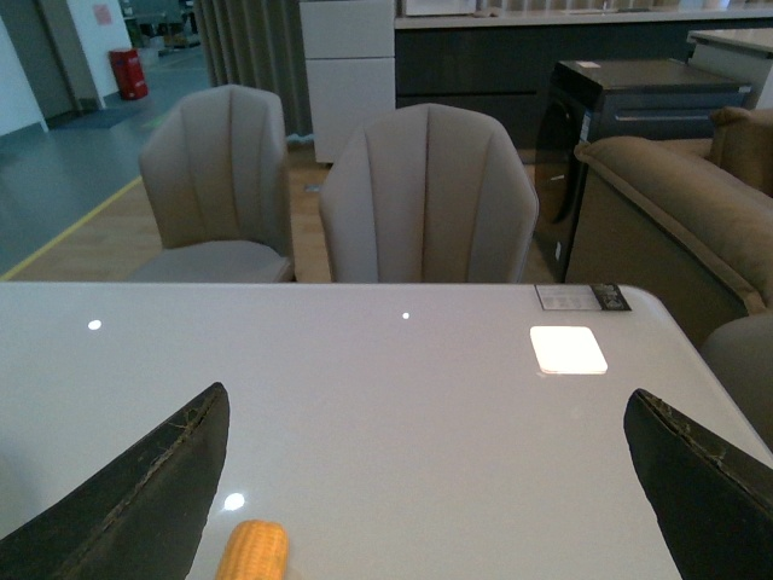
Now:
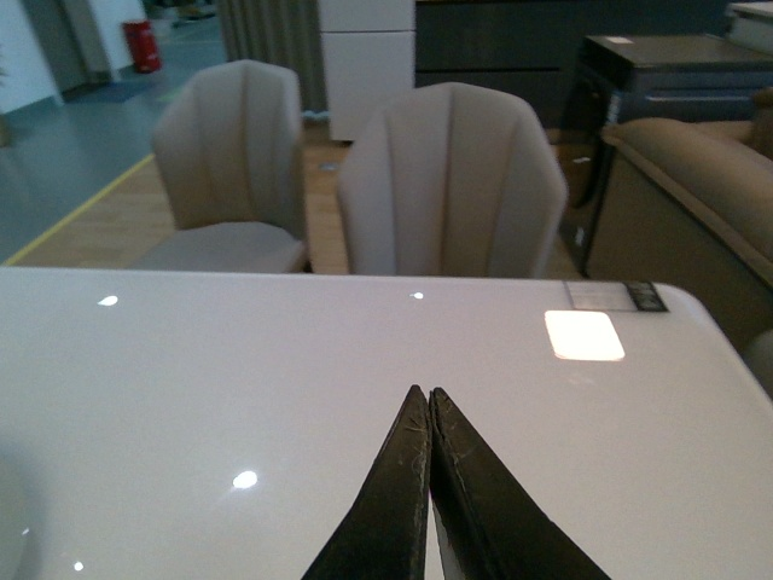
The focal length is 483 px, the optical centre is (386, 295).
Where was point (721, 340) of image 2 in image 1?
[682, 335]
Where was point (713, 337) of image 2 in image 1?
[674, 333]
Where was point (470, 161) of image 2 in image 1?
[447, 176]
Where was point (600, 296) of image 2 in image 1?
[569, 298]
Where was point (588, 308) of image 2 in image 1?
[558, 310]
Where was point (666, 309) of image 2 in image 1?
[628, 308]
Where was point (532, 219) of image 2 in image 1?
[506, 229]
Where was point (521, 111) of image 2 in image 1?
[493, 129]
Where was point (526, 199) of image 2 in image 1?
[500, 211]
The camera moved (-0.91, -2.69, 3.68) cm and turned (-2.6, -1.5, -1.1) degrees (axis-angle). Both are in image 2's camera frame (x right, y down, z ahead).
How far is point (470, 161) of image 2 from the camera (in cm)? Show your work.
Same point in image 1: (447, 176)
Lens distortion: small
Corrected for the turn = (447, 176) rotated by (2.6, 1.5, 1.1) degrees = (463, 153)
Disparity in y = 153 - 161 = -8 px, too small to triangulate
Depth by eye ≈ 97.8 cm
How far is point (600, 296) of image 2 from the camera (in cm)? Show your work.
Same point in image 1: (569, 298)
Lens distortion: small
Corrected for the turn = (569, 298) rotated by (2.6, 1.5, 1.1) degrees = (584, 280)
Disparity in x = 584 - 600 = -16 px
Pixels from centre = 584 - 386 = 198 px
Depth = (focal length * move right - pixels from centre * move ahead) / disparity = (483 * (-0.91) - 198 * 3.68) / (-16) = (-439.53 - 728.64) / (-16) = -1168.17 / (-16) = 73.0 cm
